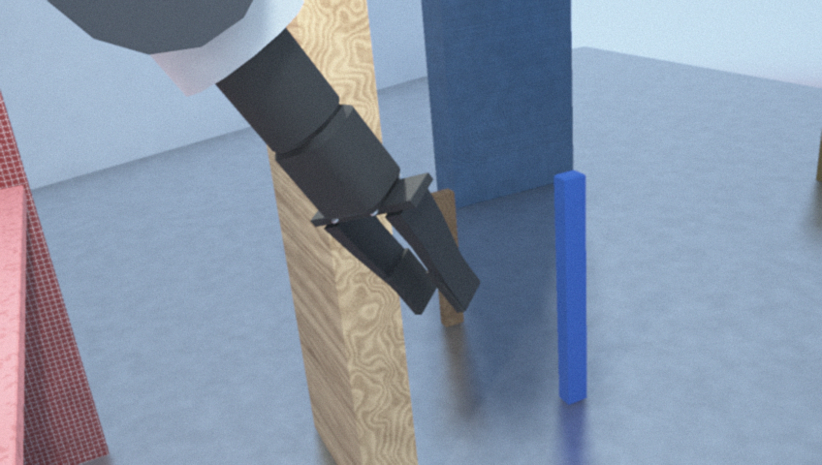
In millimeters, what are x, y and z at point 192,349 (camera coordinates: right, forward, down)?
(-640, 2263, 342)

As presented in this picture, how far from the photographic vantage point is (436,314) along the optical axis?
2319 millimetres

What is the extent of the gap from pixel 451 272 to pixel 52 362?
1.515m

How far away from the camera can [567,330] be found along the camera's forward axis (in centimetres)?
176.4

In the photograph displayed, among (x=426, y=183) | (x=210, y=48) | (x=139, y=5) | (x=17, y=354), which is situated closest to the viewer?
(x=139, y=5)

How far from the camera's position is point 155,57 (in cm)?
38.1

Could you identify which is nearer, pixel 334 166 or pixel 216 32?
pixel 216 32

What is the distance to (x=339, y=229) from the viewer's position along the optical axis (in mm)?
464

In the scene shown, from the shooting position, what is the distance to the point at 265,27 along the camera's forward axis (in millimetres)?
369

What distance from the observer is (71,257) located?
3.016 m

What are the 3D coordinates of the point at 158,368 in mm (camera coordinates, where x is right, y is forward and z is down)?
(-712, 2180, 384)

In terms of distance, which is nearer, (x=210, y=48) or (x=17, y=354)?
(x=210, y=48)

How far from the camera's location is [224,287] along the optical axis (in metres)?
2.634

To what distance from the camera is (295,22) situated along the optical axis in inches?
46.77

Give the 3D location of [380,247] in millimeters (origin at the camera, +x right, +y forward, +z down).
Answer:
(-19, 484, 9)

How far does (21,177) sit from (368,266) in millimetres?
1330

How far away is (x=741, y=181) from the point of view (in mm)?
3094

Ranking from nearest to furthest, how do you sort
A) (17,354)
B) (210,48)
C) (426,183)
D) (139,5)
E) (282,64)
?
(139,5)
(210,48)
(282,64)
(426,183)
(17,354)

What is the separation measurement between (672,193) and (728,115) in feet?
3.884

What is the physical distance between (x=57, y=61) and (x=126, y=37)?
3.964 metres

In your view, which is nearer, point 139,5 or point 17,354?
point 139,5

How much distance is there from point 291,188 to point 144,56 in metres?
3.066

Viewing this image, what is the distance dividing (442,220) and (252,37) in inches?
6.05
